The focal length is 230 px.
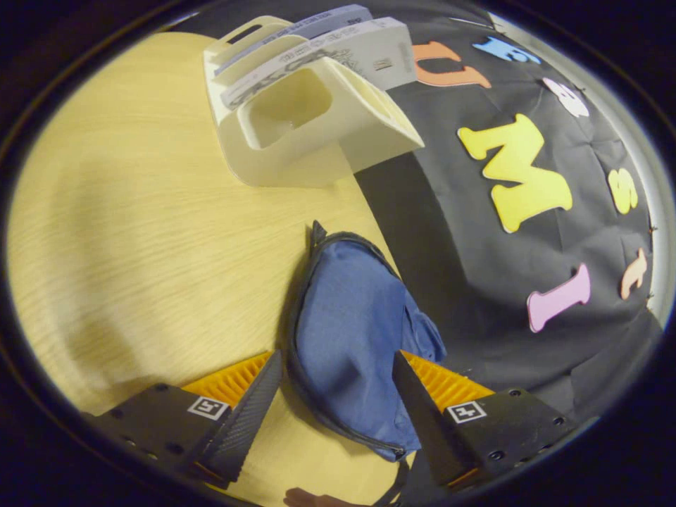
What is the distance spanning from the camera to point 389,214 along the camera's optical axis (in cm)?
62.0

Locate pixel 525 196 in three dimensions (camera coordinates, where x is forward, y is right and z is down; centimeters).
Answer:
(46.7, 55.0, -19.8)

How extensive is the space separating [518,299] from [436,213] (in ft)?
1.350

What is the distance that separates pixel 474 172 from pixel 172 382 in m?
0.727

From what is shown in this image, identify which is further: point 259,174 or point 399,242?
point 399,242

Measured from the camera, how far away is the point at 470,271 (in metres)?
0.569

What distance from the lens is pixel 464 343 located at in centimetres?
61.6

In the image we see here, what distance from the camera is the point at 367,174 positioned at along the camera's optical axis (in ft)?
1.992

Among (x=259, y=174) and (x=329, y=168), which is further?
(x=329, y=168)

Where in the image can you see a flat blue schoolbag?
[353,352]

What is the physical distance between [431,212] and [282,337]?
54.5 cm

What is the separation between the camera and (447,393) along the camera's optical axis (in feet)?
0.253

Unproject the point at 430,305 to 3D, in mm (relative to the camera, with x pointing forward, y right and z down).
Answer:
(638, 287, 183)

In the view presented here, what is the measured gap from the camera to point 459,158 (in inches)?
20.16

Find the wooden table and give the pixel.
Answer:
[149,246]

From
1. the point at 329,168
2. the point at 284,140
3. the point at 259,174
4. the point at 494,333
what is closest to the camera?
the point at 284,140

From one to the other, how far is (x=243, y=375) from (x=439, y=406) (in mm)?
101

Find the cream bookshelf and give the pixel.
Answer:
(304, 120)

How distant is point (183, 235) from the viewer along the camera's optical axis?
127 mm

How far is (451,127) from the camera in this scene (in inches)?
19.28
